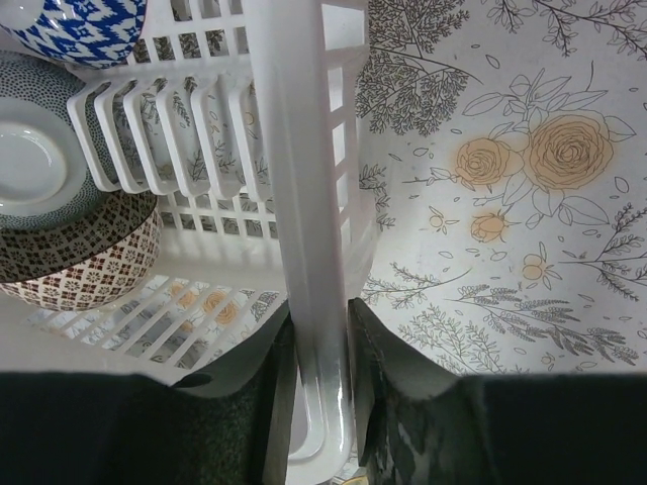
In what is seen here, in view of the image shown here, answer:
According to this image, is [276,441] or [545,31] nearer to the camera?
[276,441]

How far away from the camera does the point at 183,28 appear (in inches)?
9.14

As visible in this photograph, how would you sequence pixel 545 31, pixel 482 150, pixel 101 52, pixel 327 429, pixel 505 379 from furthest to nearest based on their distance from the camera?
pixel 101 52, pixel 482 150, pixel 545 31, pixel 327 429, pixel 505 379

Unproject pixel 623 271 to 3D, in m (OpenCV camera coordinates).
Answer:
(0.164, 0.013, 0.216)

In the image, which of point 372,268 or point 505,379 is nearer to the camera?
point 505,379

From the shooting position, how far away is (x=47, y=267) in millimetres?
232

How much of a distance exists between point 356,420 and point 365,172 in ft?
0.50

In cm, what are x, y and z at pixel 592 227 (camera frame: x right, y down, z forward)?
(14.4, -1.1, 21.2)

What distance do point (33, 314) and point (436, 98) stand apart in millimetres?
308

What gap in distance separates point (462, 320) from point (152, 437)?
260 millimetres

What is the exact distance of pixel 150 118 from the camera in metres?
0.23

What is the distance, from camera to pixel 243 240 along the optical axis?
0.29 m

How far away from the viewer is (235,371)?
8.0cm

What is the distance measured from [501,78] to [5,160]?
0.906 ft

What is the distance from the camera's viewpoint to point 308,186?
0.309ft

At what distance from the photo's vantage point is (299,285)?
108 mm

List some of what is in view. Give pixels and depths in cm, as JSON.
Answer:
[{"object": "brown bowl", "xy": [91, 268], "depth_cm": 23.4}]

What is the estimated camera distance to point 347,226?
0.18 m
